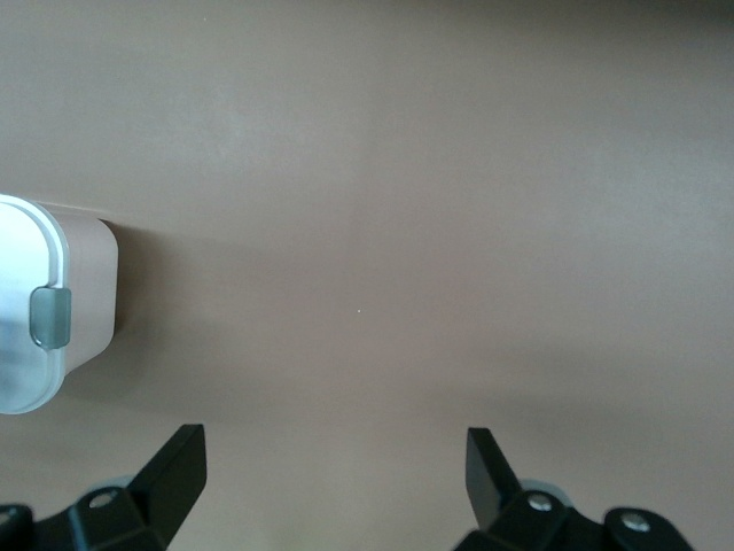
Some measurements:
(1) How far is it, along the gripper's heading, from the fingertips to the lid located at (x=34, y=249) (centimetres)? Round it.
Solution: 28 centimetres.
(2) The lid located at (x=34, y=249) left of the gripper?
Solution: yes
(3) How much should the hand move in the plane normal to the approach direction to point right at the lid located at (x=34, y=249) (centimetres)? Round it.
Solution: Left: 32 centimetres; up: 6 centimetres.
